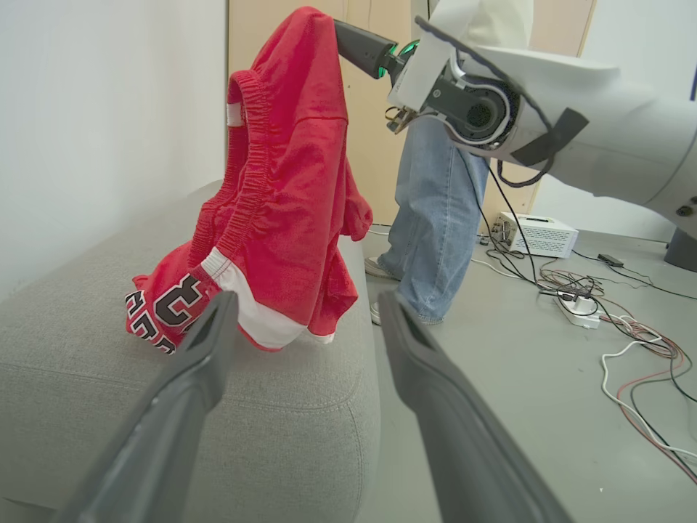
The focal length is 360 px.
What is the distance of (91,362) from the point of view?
1.286ft

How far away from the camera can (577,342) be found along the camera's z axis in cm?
127.0

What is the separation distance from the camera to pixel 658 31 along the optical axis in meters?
1.839

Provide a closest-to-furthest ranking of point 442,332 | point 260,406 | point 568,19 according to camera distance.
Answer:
point 260,406 < point 442,332 < point 568,19

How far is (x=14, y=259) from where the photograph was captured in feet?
2.376

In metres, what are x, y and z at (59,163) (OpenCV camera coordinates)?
(-0.733, -0.254, 0.820)

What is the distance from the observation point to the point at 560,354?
1183 mm

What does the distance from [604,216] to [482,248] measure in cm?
92.0

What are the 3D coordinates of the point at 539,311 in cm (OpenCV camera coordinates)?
(75.5, 19.9, 144.6)

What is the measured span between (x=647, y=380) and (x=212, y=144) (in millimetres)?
1979

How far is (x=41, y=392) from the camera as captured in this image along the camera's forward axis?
0.374m

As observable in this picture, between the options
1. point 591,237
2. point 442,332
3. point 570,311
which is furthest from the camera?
point 591,237

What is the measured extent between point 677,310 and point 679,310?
0.056ft

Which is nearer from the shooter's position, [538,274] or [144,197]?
[144,197]

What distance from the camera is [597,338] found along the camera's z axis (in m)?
1.311

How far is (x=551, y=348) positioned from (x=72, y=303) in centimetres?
132.4

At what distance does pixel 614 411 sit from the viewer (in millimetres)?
960

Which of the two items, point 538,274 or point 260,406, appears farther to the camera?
point 538,274

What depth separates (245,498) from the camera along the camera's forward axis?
0.414 m

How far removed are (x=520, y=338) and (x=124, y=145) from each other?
4.775ft

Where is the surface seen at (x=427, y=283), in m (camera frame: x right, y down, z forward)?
(0.244, 0.070, 1.128)

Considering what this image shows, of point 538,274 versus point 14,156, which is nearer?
point 14,156

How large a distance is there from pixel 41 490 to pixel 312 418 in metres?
0.388
